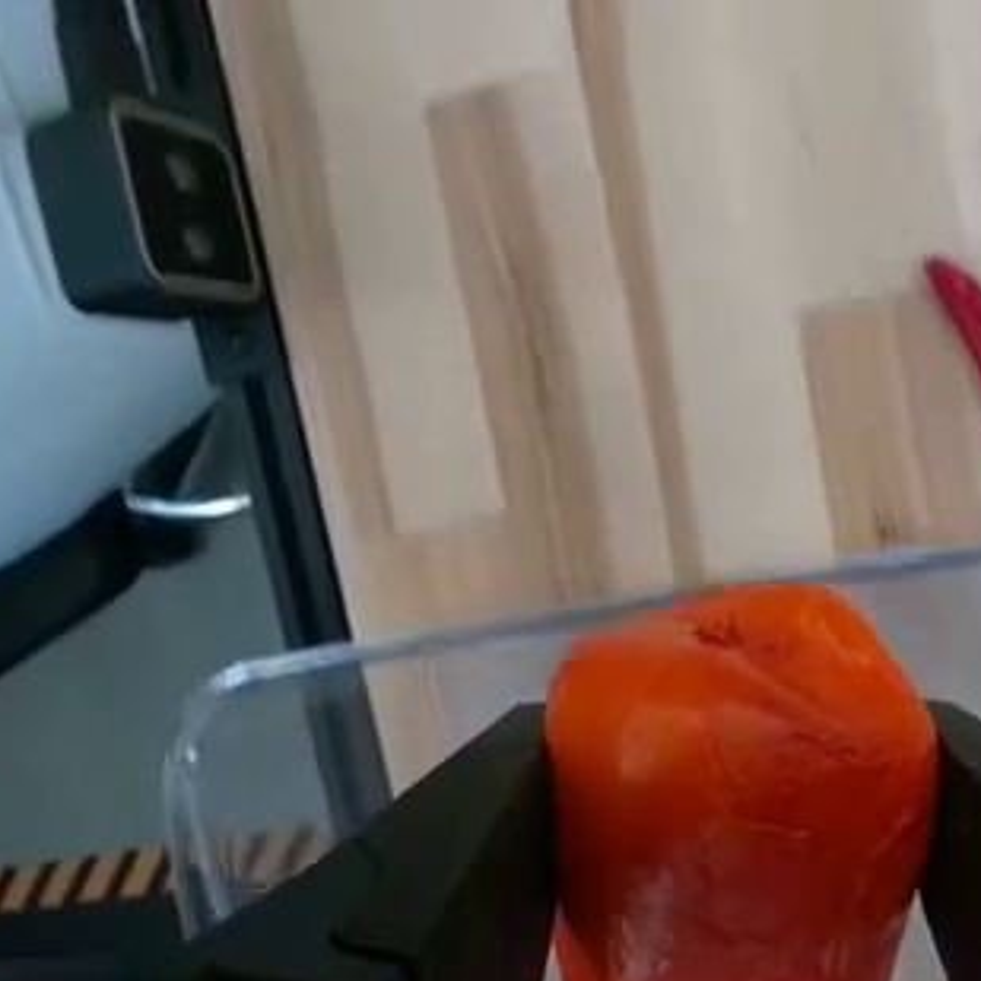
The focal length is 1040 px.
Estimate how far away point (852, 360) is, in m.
0.26
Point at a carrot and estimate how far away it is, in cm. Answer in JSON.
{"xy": [738, 725], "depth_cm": 8.9}
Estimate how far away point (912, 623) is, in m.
0.27
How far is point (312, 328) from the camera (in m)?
0.29
